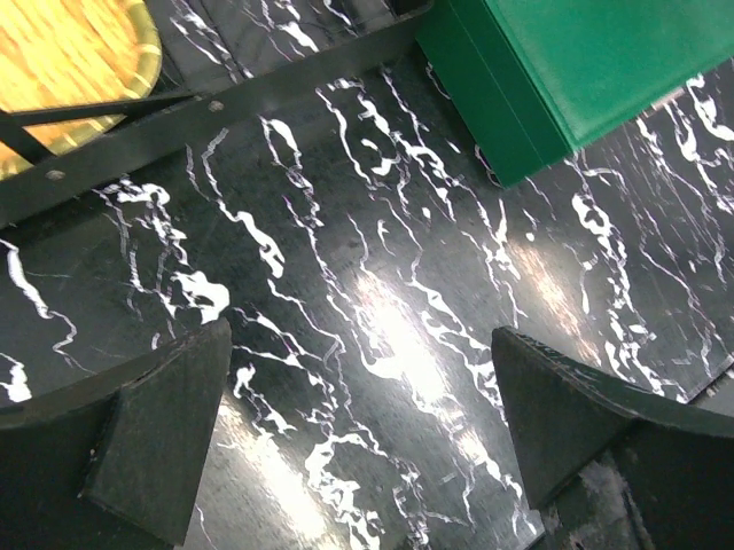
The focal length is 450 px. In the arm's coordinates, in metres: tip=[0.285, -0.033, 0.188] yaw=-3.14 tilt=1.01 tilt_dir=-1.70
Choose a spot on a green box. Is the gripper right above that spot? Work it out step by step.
Green box: at (541, 75)
Spot straight below the gripper: (313, 336)
Error right in the image ≈ 0.129 m
Error up in the image ≈ 0.166 m
Image right, in the arm's axes = (cos(yaw), sin(yaw)) = (cos(-3.14), sin(-3.14)) = (-1.000, -0.002)
Image up, in the arm's axes = (-sin(yaw), cos(yaw)) = (0.002, -1.000)
Move = error right · image right + error up · image up = 0.129 · (-1.000, -0.002) + 0.166 · (0.002, -1.000) = (-0.129, -0.166) m
Goal = tip + move = (0.285, -0.033) + (-0.129, -0.166) = (0.156, -0.199) m
Distance to move = √((-0.129)² + (-0.166)²) = 0.210 m
Lined up (within 0.02 m)? 0.210 ≥ 0.02, so no
